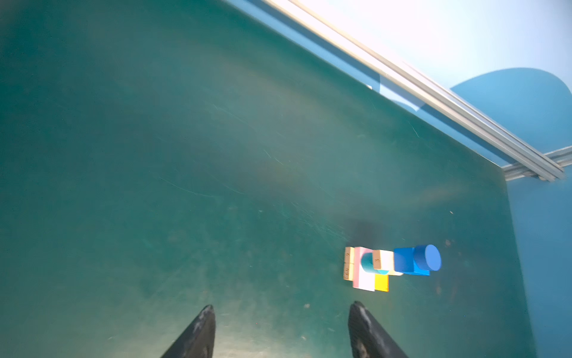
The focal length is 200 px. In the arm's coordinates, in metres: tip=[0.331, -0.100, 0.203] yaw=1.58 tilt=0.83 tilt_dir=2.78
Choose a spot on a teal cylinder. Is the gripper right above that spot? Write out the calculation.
Teal cylinder: pixel (368, 263)
Going straight down, the gripper lands at: (226, 277)
Offset right in the image ≈ 0.204 m
Offset up in the image ≈ 0.015 m
Image right, in the arm's axes = (cos(yaw), sin(yaw)) = (cos(1.58), sin(1.58)) = (-0.009, 1.000)
Image up, in the arm's axes = (-sin(yaw), cos(yaw)) = (-1.000, -0.009)
Move = offset right × image right + offset up × image up = 0.204 × (-0.009, 1.000) + 0.015 × (-1.000, -0.009) = (-0.017, 0.204) m
New position = tip + move = (0.331, -0.100) + (-0.017, 0.204) = (0.314, 0.104) m
Length of the move = √((-0.017)² + 0.204²) = 0.205 m
Lined up (within 0.02 m)? 0.205 ≥ 0.02, so no
